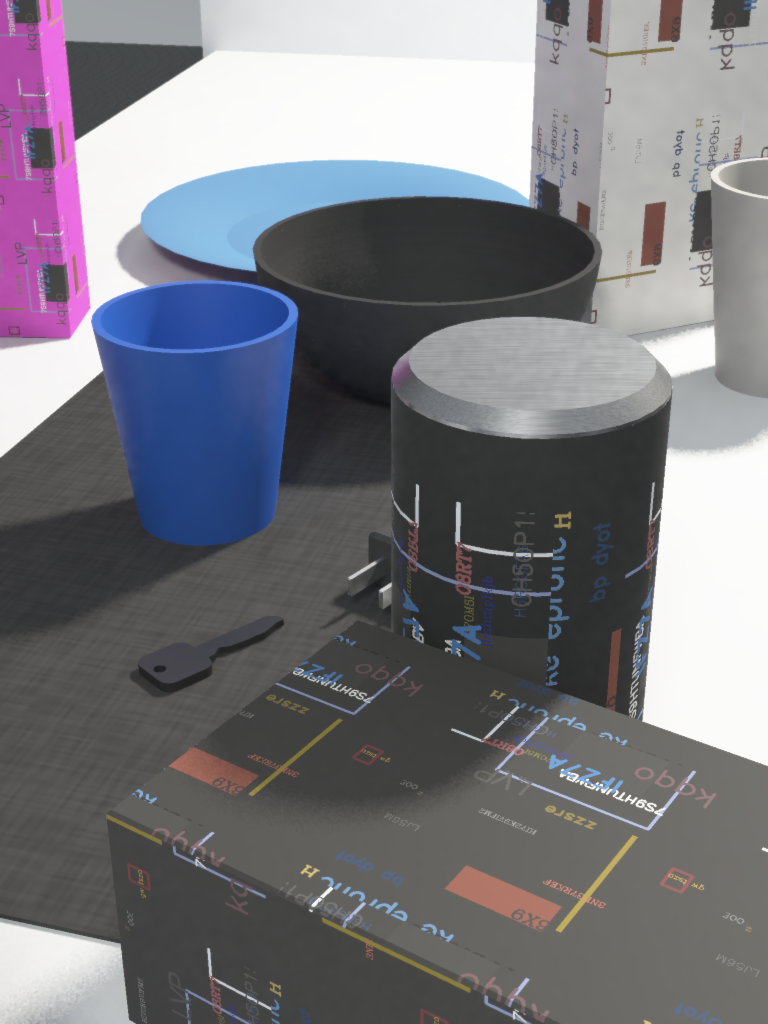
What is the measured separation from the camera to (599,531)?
0.350 metres

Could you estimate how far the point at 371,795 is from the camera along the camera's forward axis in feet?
1.044

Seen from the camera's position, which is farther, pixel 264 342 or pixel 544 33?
pixel 544 33

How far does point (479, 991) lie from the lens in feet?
0.888

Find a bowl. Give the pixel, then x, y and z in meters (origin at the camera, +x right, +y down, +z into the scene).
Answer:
(418, 270), at (0.016, -0.111, 0.706)

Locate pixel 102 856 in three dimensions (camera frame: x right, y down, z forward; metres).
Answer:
(-0.071, 0.087, 0.391)

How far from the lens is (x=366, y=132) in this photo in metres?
1.056

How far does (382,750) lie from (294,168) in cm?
64.1

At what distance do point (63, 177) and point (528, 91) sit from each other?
56.1 cm

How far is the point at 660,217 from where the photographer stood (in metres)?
0.692

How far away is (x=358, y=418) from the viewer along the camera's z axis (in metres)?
0.630

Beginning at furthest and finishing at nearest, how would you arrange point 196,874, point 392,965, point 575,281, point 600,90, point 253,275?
point 253,275 > point 600,90 > point 575,281 > point 196,874 > point 392,965

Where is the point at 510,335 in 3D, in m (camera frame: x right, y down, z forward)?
(0.031, -0.043, 0.377)

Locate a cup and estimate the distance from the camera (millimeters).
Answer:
[200,403], 502 millimeters

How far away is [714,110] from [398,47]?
0.642 m

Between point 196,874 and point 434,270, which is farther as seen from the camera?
point 434,270

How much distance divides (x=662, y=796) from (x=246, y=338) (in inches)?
11.22

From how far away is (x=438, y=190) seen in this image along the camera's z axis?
88.9 centimetres

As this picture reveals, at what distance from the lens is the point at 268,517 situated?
0.547 meters
